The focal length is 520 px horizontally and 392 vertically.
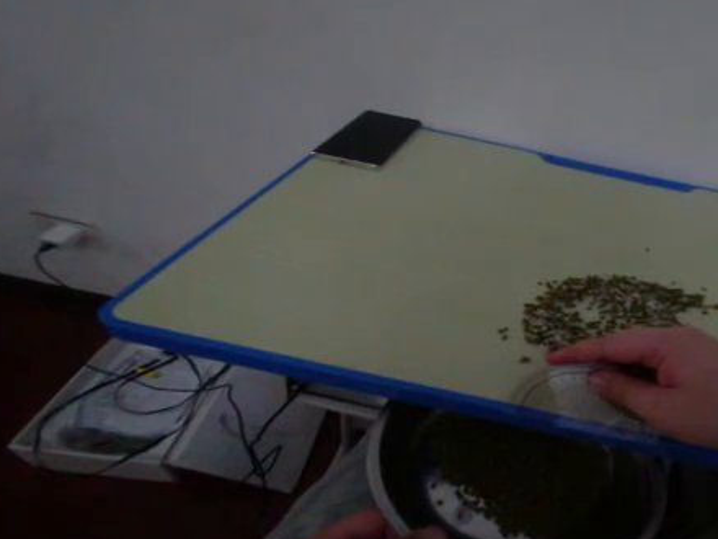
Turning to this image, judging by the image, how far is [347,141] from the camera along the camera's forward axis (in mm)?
566

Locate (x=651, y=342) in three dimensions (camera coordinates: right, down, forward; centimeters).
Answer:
(15.3, 5.2, 24.7)

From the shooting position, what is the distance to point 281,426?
2.536 feet

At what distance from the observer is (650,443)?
275mm

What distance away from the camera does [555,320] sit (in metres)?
0.35

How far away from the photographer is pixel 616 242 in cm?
44.1

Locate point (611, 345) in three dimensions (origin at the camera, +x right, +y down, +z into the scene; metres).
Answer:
(0.138, 0.057, 0.263)

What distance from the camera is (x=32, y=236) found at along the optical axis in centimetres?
109.9

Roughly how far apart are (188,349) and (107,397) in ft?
2.52

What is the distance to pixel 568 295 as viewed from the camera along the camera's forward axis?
1.230 ft

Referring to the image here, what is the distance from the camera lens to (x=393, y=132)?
59.2 cm

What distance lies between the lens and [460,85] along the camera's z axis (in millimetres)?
587

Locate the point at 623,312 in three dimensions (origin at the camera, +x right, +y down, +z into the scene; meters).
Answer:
(0.200, 0.045, 0.360)

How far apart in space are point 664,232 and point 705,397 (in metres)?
0.29
